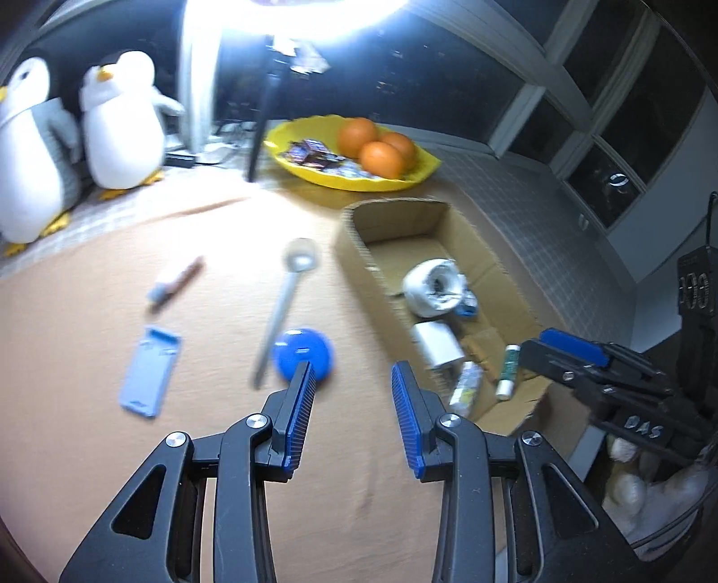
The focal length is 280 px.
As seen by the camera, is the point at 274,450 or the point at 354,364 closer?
the point at 274,450

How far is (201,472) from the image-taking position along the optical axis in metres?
0.061

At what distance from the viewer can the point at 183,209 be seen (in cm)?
28.9

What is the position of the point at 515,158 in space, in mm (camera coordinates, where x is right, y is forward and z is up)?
(648, 866, 560)

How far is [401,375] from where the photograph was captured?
0.107 meters

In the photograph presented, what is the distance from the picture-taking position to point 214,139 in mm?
373

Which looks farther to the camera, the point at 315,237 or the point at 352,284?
the point at 315,237

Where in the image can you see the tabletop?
[90,448]

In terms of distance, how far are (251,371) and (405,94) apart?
642 millimetres

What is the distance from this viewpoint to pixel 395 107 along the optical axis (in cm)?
53.2

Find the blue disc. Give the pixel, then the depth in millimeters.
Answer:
(304,352), 230 millimeters

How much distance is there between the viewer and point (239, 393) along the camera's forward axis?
20.6 centimetres

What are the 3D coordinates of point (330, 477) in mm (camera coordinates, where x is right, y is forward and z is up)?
(-19, 190, -145)

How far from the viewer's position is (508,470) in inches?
2.39

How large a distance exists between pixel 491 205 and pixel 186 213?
57.8cm

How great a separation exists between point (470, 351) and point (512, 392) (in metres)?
0.080

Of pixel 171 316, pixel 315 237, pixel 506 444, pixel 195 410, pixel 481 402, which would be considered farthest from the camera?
pixel 315 237

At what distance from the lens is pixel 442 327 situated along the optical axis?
0.267 metres

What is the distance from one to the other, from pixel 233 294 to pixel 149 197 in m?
0.213
